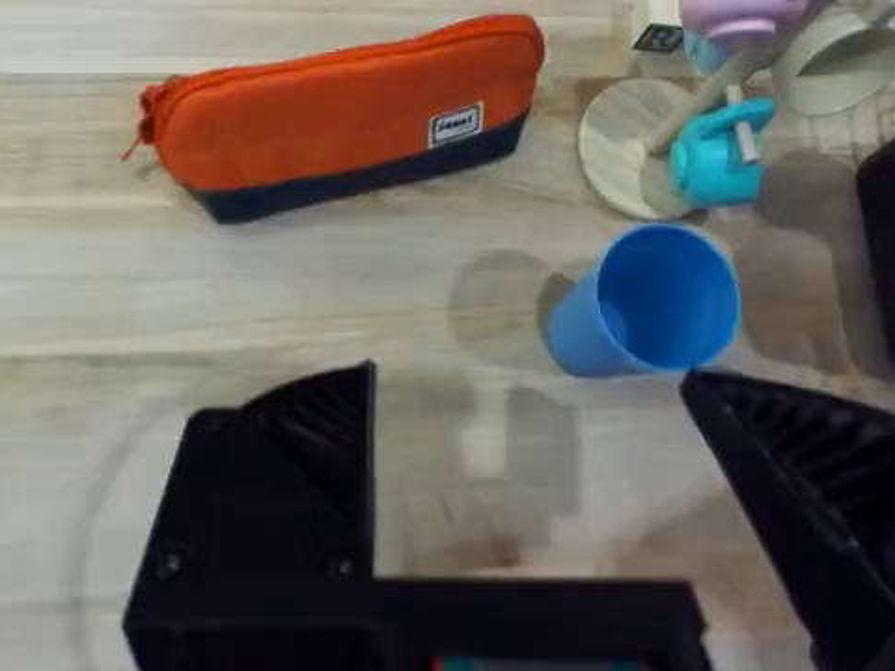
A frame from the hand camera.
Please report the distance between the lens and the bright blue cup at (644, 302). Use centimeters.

Estimated at 41 cm.

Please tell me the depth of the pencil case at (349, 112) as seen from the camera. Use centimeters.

37 cm.

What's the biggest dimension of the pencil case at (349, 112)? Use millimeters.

I make the pencil case at (349, 112) about 234 mm.

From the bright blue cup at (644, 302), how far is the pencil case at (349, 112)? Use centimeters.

Roughly 21 cm.

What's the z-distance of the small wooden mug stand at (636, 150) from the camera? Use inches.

About 18 in from the camera.

